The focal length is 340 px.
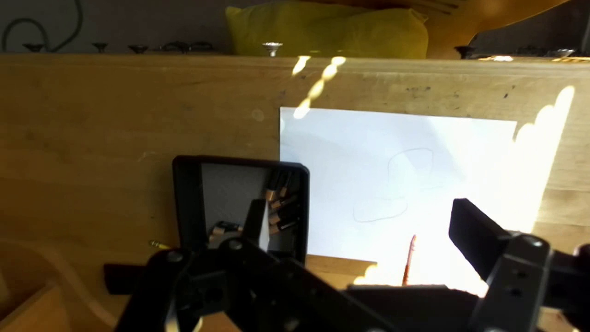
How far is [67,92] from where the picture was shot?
46.2 centimetres

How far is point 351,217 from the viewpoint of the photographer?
1.511 ft

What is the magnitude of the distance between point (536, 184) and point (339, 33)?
0.405 metres

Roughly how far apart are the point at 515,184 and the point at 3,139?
2.329ft

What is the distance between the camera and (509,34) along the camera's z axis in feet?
3.270

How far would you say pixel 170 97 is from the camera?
442mm

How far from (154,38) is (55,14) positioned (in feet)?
1.233

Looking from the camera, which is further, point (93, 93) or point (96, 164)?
point (96, 164)

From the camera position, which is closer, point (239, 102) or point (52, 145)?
point (239, 102)

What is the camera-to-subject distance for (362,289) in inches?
3.81

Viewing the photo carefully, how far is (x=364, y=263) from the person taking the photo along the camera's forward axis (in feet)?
1.587

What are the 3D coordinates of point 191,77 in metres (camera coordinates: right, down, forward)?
(-0.135, -0.115, 0.428)

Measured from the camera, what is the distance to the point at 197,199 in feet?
1.546

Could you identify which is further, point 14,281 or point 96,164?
point 14,281

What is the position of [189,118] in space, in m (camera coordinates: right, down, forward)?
(-0.143, -0.066, 0.448)

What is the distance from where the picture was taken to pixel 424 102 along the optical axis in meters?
0.395

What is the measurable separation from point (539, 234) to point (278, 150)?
1.157 ft

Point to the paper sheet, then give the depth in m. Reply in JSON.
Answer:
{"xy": [368, 175], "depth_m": 0.436}
